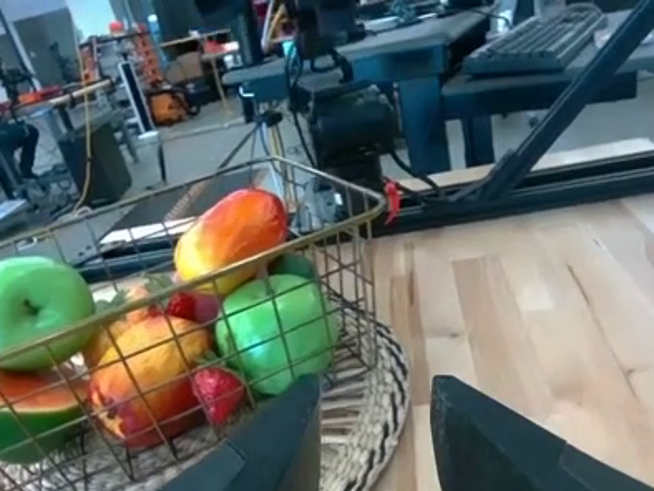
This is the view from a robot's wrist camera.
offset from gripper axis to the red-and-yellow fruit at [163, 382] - Left by 111 mm; down by 100 mm
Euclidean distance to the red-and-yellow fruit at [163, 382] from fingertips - 244 mm
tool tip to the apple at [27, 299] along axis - 233 mm
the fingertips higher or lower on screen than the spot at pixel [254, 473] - Higher
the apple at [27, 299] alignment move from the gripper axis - Left by 208 mm; down by 61 mm
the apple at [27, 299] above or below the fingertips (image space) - Above
